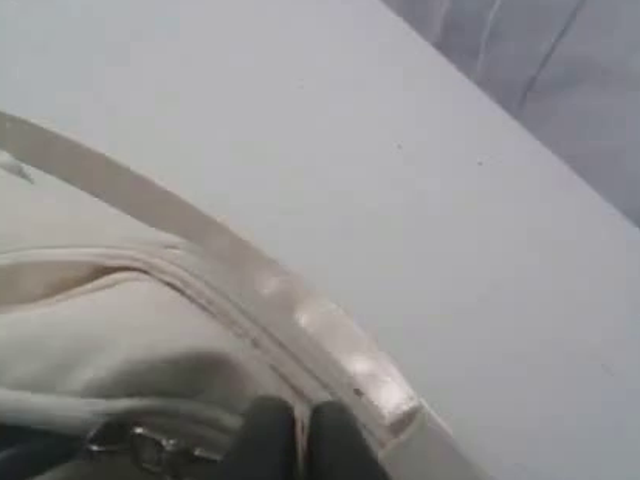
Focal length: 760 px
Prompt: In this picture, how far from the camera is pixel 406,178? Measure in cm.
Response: 40.0 centimetres

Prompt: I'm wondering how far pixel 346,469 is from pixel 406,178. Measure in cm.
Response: 31.5 centimetres

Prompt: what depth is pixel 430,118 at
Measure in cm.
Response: 42.1 centimetres

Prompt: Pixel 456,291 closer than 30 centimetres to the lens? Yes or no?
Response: no

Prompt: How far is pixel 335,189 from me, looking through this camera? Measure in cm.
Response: 39.2 centimetres

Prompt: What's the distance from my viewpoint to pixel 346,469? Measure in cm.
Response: 9.3 centimetres

